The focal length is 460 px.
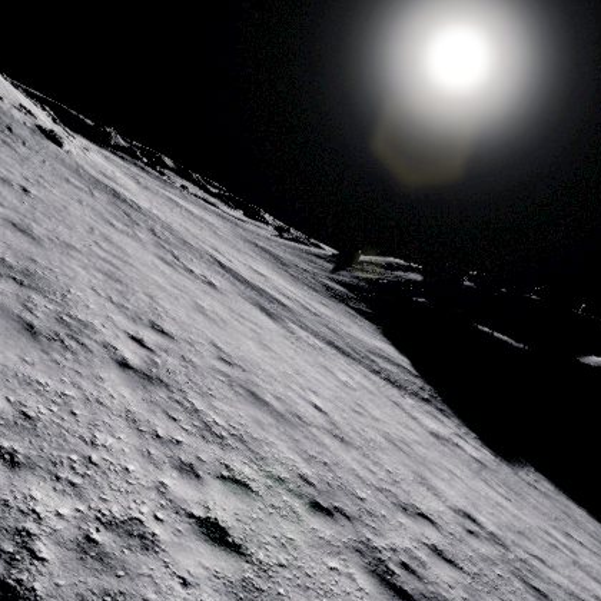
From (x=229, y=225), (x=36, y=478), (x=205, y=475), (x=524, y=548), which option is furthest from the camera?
(x=229, y=225)

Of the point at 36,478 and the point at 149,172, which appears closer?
the point at 36,478

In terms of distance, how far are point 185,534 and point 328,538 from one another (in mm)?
2031

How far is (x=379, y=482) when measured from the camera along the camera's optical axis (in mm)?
8112

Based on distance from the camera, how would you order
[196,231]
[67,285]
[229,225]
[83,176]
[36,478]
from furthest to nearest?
[229,225] > [196,231] > [83,176] > [67,285] > [36,478]

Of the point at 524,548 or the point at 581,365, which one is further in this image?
the point at 581,365

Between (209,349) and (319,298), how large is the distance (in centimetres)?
2402

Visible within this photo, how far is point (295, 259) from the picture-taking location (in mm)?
49556

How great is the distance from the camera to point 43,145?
70.0ft

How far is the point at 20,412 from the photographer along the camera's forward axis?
15.0ft

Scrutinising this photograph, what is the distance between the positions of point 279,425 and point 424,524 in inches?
118

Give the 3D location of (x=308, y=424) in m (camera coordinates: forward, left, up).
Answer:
(8.81, -0.18, -2.42)

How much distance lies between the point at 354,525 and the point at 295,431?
2.26 metres

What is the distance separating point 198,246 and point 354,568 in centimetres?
2020

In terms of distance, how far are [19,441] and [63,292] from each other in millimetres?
4220

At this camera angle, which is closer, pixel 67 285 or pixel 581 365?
pixel 67 285

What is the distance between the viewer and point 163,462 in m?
5.08

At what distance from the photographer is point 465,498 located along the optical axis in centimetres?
1017

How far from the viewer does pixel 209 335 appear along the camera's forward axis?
1045 cm

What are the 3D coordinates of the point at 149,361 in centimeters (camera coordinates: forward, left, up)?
(735, 231, -97)

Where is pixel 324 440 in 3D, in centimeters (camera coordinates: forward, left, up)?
(851, -47, -264)

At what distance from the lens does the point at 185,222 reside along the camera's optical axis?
29939 mm

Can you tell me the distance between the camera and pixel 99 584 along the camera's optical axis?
330cm
